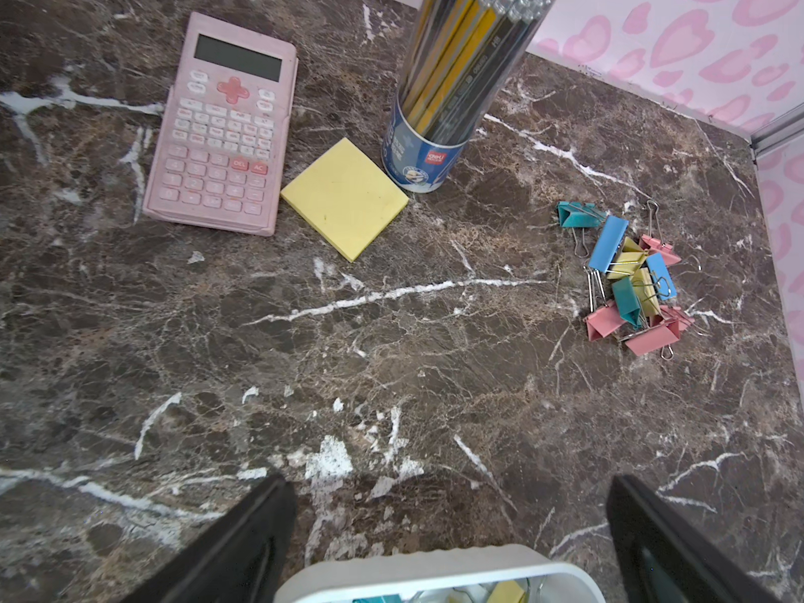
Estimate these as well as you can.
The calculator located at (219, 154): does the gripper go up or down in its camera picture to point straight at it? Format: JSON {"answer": "up"}
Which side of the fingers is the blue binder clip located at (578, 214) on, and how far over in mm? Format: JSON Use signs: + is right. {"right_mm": 139}
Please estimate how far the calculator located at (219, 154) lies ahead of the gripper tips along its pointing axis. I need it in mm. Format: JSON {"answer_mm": 211}
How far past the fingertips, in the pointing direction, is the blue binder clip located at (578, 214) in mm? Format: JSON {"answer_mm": 306}
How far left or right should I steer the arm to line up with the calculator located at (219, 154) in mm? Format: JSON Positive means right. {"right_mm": -174}
